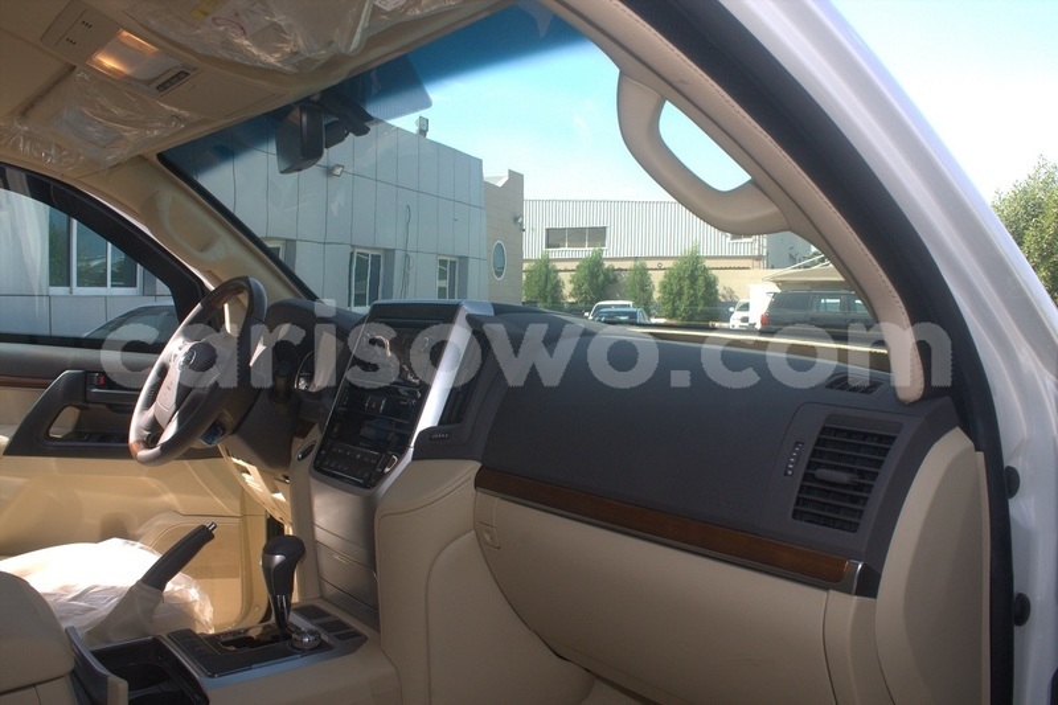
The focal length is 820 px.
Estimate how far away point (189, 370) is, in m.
1.46
